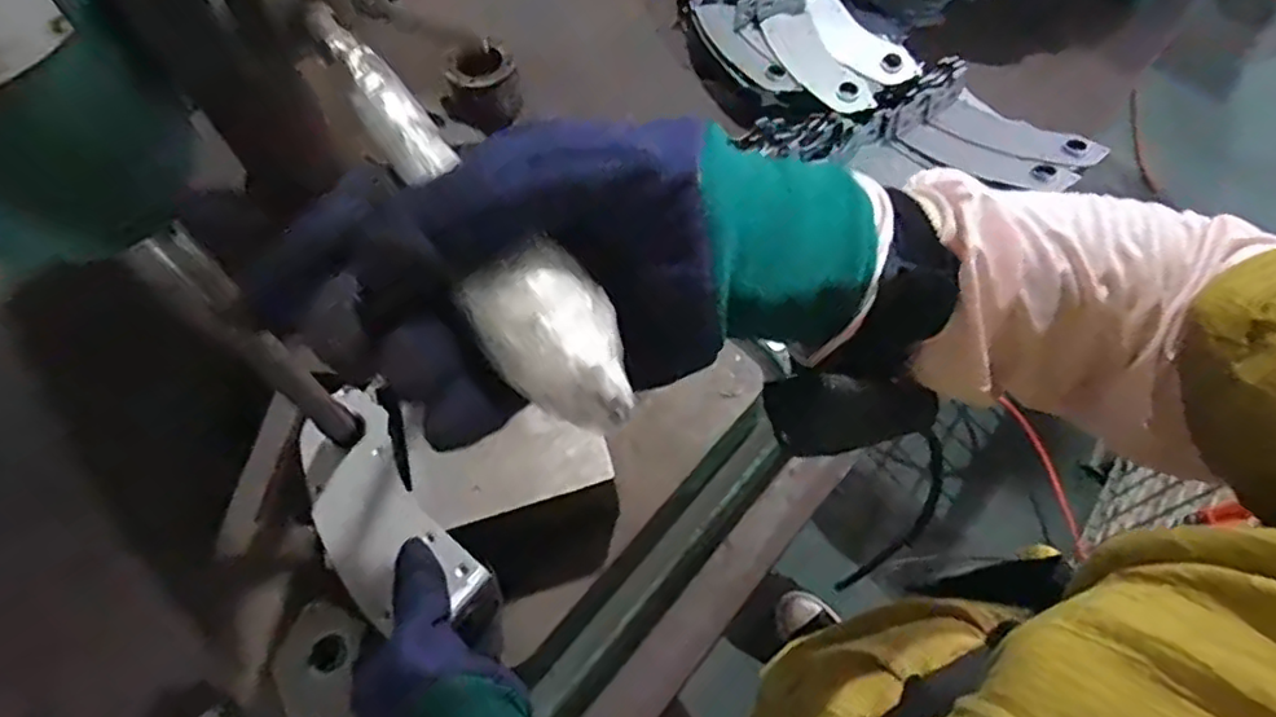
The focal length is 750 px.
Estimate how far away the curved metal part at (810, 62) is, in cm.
84.2
